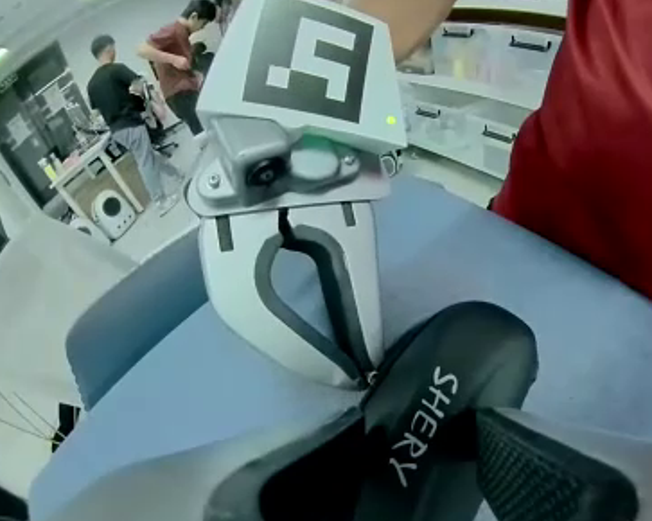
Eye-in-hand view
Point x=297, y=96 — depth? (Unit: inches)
~4.6in
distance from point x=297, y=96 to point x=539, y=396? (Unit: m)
~0.221m
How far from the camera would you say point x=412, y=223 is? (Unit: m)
~0.265m
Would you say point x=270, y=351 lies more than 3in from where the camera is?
yes
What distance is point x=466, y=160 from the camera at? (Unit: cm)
~150.6cm
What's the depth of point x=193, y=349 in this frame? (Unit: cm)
~24.9cm
